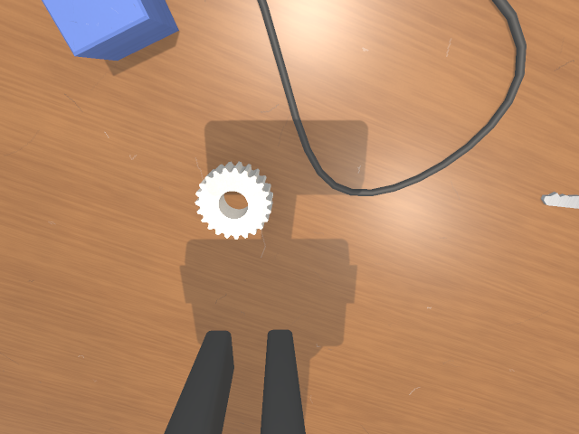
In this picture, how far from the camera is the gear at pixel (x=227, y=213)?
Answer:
17.2 centimeters
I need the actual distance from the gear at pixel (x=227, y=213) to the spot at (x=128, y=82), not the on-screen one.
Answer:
8.0 centimeters
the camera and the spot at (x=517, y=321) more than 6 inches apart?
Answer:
Yes
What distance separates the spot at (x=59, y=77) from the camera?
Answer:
15.6 centimeters
